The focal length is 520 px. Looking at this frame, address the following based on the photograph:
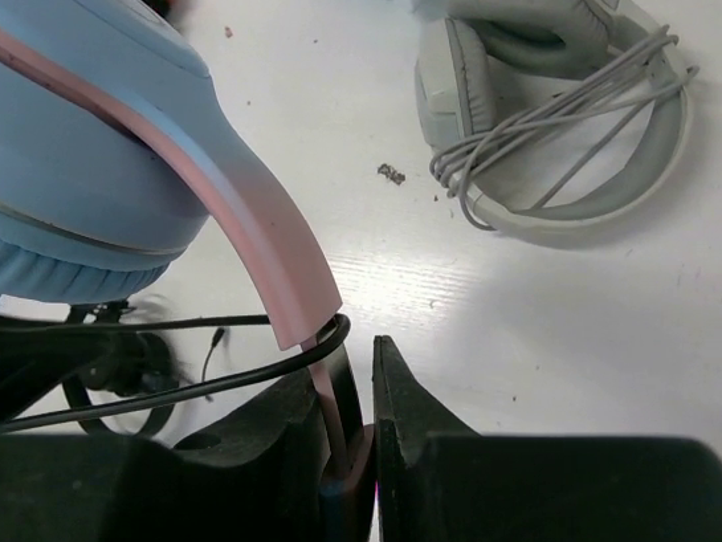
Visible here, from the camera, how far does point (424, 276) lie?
17.32 inches

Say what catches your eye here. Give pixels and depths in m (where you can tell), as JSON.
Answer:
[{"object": "cable", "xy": [206, 387]}, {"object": "pink cat-ear headband", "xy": [249, 217], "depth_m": 0.092}]

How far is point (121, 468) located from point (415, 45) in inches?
19.42

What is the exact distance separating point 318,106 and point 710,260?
35.9cm

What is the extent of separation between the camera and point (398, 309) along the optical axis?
0.446m

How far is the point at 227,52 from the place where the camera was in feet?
1.871

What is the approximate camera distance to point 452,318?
0.425 metres

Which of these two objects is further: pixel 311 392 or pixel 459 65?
pixel 459 65

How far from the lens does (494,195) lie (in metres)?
0.409

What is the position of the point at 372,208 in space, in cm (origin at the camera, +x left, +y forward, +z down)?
(-1.1, 46.9, -5.6)

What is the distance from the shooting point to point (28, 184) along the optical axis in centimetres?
8.0

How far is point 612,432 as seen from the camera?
36.3cm

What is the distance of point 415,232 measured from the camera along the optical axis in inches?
17.67

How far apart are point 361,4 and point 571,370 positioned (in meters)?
0.386

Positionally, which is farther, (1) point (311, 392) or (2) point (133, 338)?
(2) point (133, 338)

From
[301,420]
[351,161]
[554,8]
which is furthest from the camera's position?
[351,161]

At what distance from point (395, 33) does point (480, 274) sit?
0.789 feet

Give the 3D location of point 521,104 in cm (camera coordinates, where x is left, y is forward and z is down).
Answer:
(-12.9, 41.7, -13.5)
